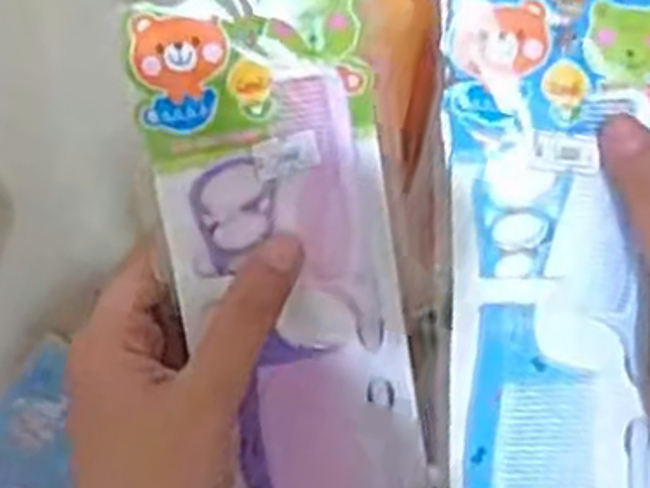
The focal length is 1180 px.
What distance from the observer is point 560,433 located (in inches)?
14.70

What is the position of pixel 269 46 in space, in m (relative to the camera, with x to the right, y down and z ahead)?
(-0.018, -0.063, 0.379)

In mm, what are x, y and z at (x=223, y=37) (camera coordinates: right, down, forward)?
(-32, -65, 375)

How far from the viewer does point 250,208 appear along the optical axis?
385mm

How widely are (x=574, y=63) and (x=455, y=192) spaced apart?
0.180ft

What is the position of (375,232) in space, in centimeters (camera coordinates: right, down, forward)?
(1.7, -0.4, 39.1)

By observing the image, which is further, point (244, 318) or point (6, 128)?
point (6, 128)

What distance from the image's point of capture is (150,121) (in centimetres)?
37.7

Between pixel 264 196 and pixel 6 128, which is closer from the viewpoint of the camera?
pixel 264 196

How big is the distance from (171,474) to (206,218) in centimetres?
8.2

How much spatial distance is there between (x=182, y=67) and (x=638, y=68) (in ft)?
0.474

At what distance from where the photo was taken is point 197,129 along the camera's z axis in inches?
14.99

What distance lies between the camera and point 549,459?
0.375 m

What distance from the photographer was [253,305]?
37.4 cm

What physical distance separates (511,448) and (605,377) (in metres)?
0.038

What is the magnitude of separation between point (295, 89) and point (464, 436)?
12.4cm

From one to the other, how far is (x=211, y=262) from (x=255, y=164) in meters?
0.036

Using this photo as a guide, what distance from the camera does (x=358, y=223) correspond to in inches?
15.40

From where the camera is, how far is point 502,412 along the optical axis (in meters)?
0.372

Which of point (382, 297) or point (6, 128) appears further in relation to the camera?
point (6, 128)

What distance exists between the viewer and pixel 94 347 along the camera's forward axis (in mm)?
385
